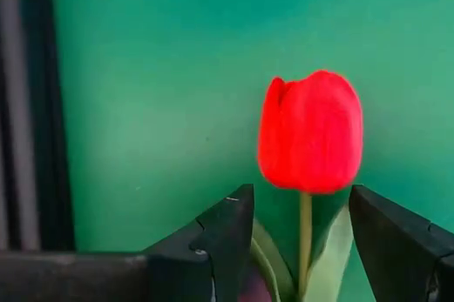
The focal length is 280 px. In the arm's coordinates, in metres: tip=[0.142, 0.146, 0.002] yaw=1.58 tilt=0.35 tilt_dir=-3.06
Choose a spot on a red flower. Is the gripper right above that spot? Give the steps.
Red flower: at (310, 129)
Where the gripper would land: (291, 192)
Error right in the picture ≈ 0.005 m
Error up in the picture ≈ 0.026 m
Picture right, in the arm's axes = (cos(yaw), sin(yaw)) = (cos(1.58), sin(1.58)) = (-0.009, 1.000)
Picture up, in the arm's axes = (-sin(yaw), cos(yaw)) = (-1.000, -0.009)
Move = error right × picture right + error up × picture up = 0.005 × (-0.009, 1.000) + 0.026 × (-1.000, -0.009) = (-0.026, 0.005) m
New position = tip + move = (0.142, 0.146) + (-0.026, 0.005) = (0.116, 0.151) m
Distance to move = √((-0.026)² + 0.005²) = 0.026 m
Lined up (within 0.02 m)? 0.026 ≥ 0.02, so no
